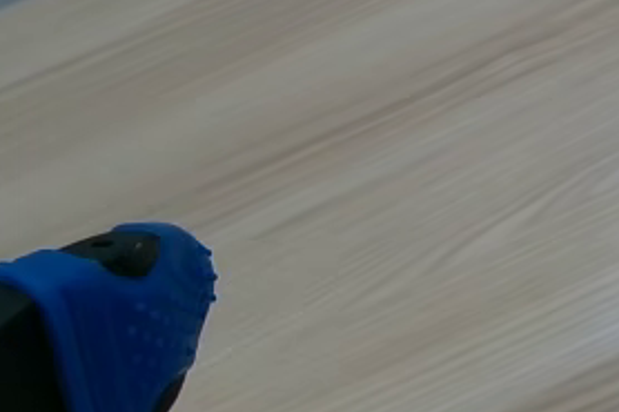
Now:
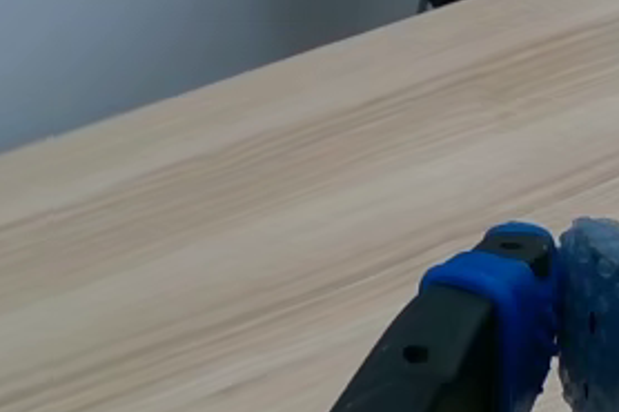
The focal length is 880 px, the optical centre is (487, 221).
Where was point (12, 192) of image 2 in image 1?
[51, 34]
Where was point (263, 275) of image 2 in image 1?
[323, 99]
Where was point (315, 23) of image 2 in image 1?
out of view
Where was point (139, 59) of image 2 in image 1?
out of view
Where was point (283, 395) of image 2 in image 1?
[360, 216]
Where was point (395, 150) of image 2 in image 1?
out of view
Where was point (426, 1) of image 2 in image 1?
out of view
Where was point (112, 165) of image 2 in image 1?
out of view
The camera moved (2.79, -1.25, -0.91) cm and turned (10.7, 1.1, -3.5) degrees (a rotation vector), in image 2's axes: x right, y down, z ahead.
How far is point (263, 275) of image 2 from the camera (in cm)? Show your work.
Match in image 1: (323, 99)
Lens distortion: small
Corrected for the turn = (323, 99) rotated by (-10.7, -1.1, 3.5) degrees = (310, 254)
Disparity in x = 310 - 263 = 47 px
Pixels from centre = 310 - 487 = -177 px
Depth = (focal length * move right - pixels from centre * move ahead) / disparity = (880 * 2.79 - (-177) * (-0.91)) / 47 = (2455.2 - 161.07) / 47 = 2294.13 / 47 = 48.8 cm
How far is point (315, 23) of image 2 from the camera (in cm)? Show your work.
Match in image 1: out of view, so can't triangulate
Estimated depth ≈ 110.0 cm
